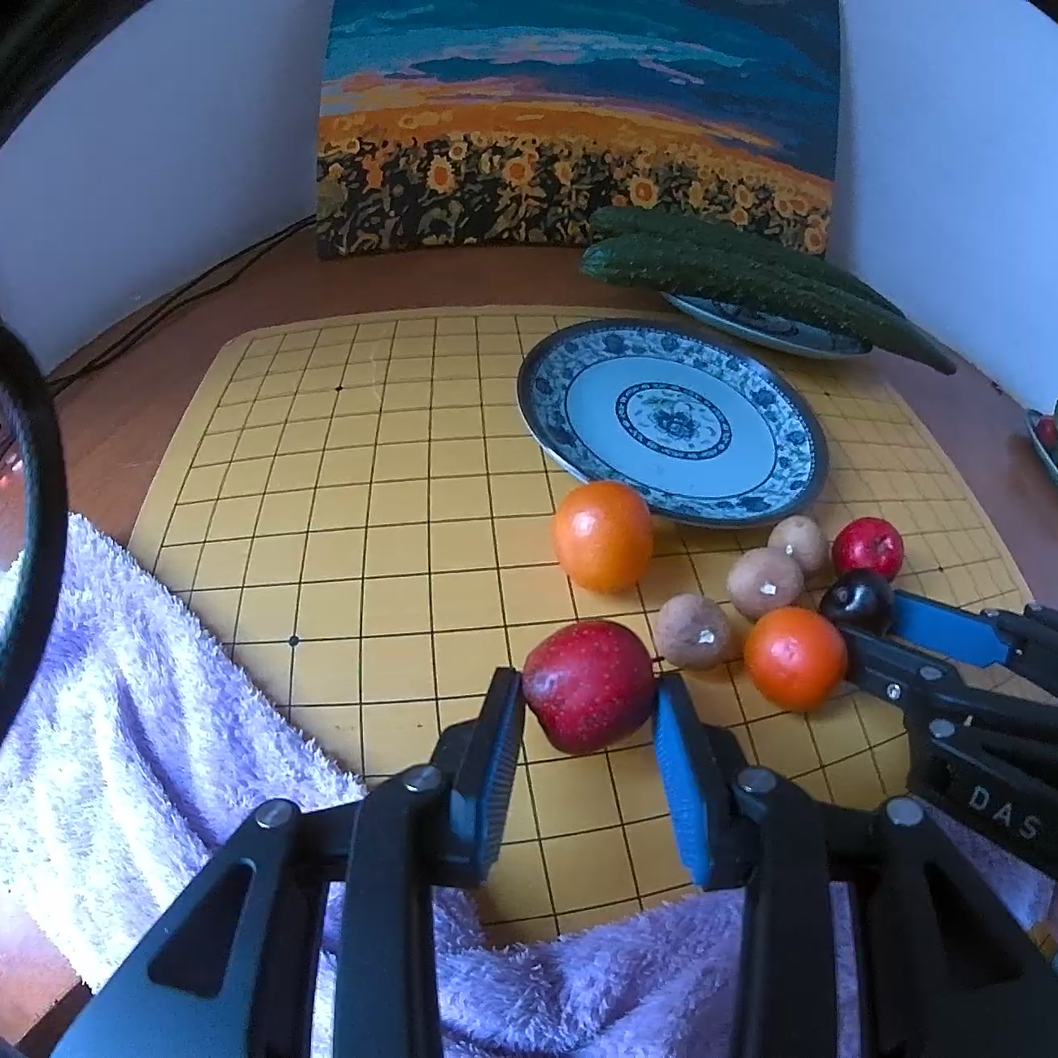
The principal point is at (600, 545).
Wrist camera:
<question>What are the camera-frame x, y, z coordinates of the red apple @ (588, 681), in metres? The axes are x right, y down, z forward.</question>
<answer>0.001, 0.028, 0.106</answer>
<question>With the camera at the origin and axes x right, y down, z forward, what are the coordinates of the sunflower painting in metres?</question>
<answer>-0.011, -0.345, 0.309</answer>
